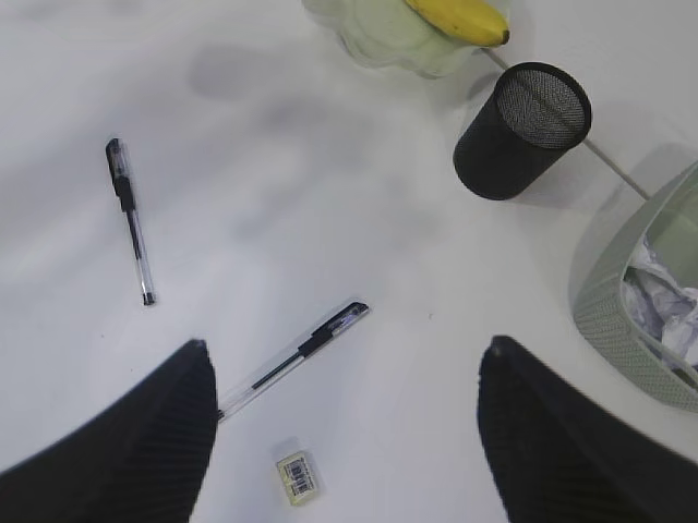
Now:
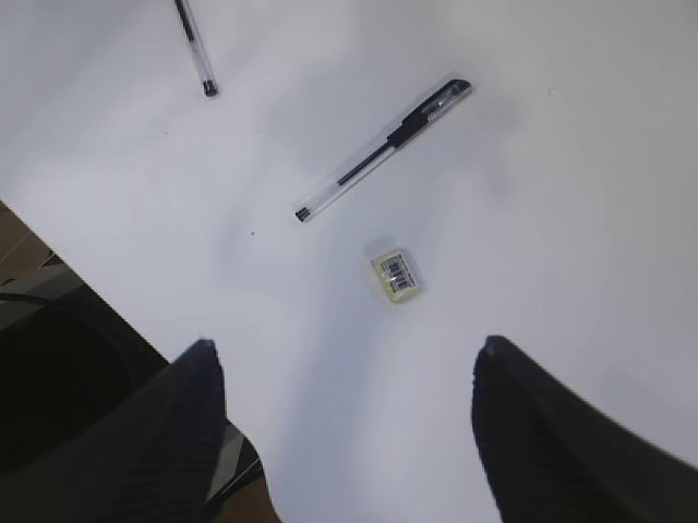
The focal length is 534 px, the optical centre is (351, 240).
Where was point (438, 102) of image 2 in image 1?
[342, 320]
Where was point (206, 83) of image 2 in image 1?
[146, 295]
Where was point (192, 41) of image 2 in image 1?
[139, 259]
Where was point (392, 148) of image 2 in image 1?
[301, 357]
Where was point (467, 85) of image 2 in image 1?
[365, 307]
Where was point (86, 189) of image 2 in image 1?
[16, 385]
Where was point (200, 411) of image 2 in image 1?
on the gripper
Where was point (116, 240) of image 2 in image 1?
[35, 436]
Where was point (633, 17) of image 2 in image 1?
[492, 264]
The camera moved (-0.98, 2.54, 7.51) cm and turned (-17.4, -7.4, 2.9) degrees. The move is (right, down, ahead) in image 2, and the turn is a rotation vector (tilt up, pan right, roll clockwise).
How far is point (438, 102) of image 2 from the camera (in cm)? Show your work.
Match in image 1: (342, 320)
Lens distortion: small
With the camera's turn undone = (342, 320) rotated by (17.4, 7.4, -2.9) degrees = (412, 155)
Parallax in y = 155 − 102 = 53 px
Pixels from centre = 155 − 240 = -85 px
Depth = (focal length × move down − pixels from centre × move ahead) ÷ parallax = (534 × 2.54 − (-85) × 7.51) ÷ 53 = (1356.36 − (-638.35)) ÷ 53 = 1994.71 ÷ 53 = 37.6 cm
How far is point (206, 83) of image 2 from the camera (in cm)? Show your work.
Match in image 1: (146, 295)
Lens distortion: small
With the camera's turn undone = (146, 295) rotated by (17.4, 7.4, -2.9) degrees = (219, 141)
Parallax in y = 141 − 83 = 58 px
Pixels from centre = 141 − 240 = -99 px
Depth = (focal length × move down − pixels from centre × move ahead) ÷ parallax = (534 × 2.54 − (-99) × 7.51) ÷ 58 = (1356.36 − (-743.49)) ÷ 58 = 2099.85 ÷ 58 = 36.2 cm
